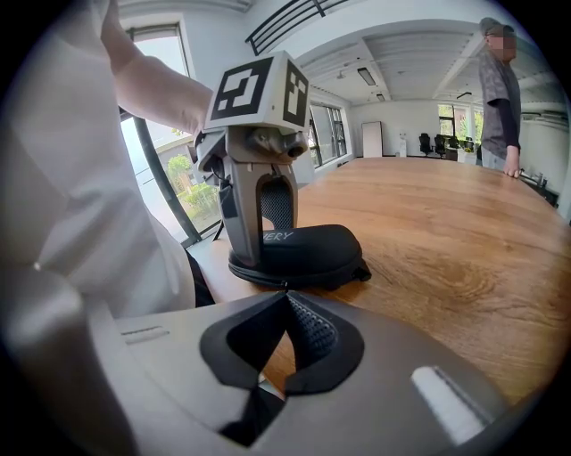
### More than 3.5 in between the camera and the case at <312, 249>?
yes

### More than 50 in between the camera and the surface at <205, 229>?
yes

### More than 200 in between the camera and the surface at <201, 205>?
no

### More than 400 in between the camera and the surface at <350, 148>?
no

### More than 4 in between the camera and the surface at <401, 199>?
yes

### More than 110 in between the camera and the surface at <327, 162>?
yes

